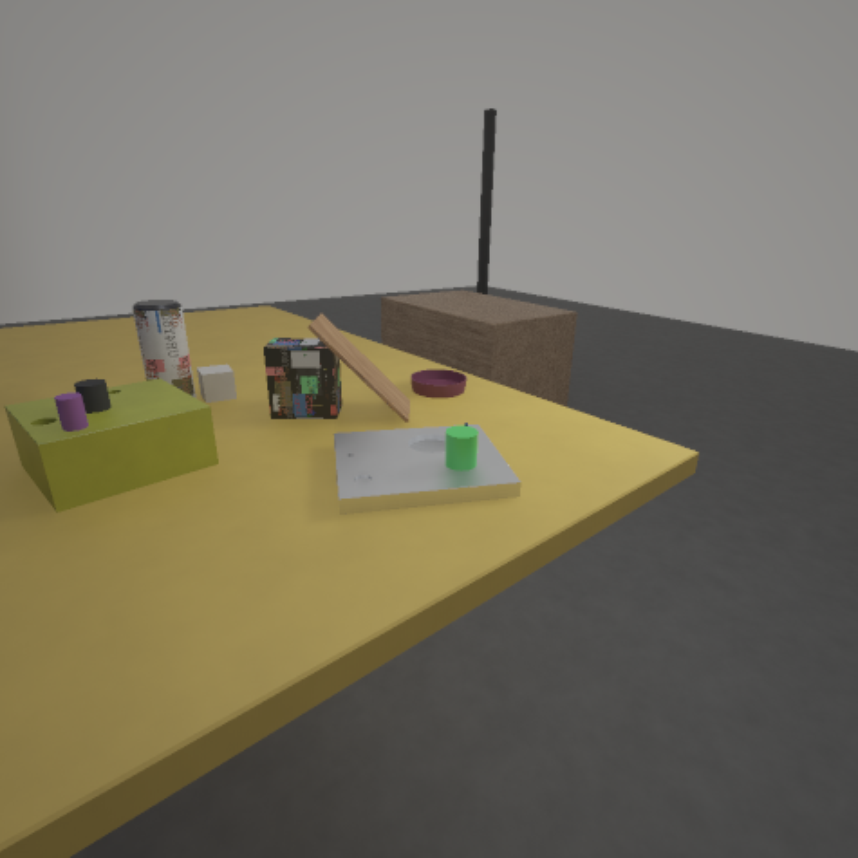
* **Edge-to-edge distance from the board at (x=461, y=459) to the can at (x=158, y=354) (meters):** 0.235
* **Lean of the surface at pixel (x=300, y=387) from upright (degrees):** 0
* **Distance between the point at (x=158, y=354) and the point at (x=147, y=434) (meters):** 0.205
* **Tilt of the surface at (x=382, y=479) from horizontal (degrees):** 0
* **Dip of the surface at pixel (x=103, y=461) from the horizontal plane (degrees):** 90
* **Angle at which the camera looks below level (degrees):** 22
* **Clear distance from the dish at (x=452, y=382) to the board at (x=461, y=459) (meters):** 0.143
